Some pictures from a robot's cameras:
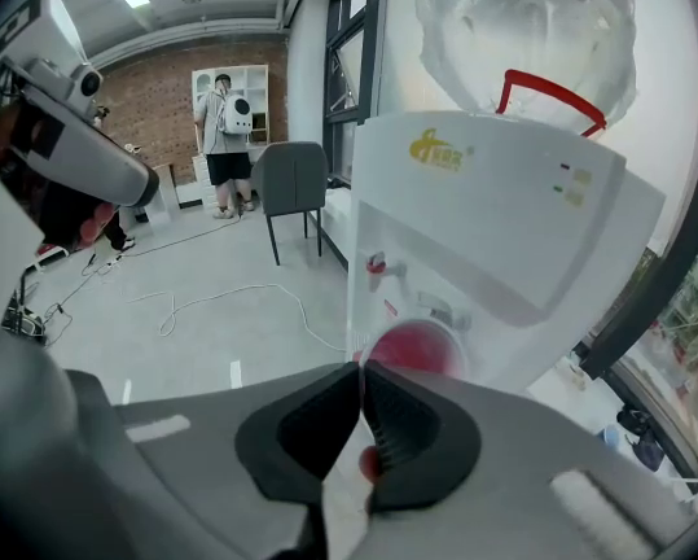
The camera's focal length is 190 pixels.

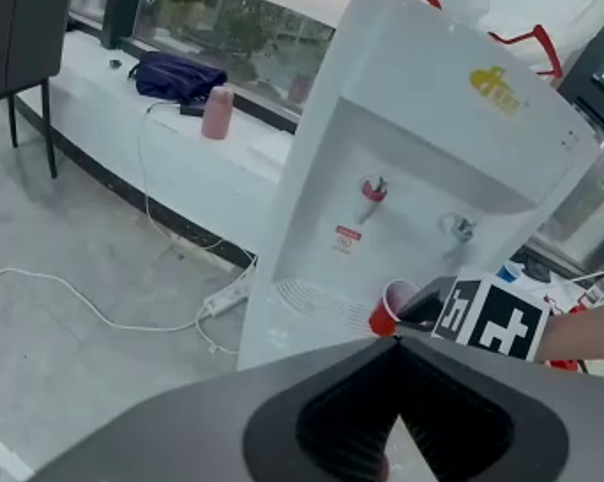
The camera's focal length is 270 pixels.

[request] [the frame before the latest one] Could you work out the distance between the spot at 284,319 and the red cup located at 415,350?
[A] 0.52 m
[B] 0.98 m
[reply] B
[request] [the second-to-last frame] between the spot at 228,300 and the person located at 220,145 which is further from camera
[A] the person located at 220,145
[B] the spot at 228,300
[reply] A
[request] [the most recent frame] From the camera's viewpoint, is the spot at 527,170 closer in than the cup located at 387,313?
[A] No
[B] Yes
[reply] B
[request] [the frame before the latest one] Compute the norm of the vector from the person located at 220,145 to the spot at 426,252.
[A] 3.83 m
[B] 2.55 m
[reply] B
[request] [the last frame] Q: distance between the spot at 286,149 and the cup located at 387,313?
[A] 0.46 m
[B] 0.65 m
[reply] B
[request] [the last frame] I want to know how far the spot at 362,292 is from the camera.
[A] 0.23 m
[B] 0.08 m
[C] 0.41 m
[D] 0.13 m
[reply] C
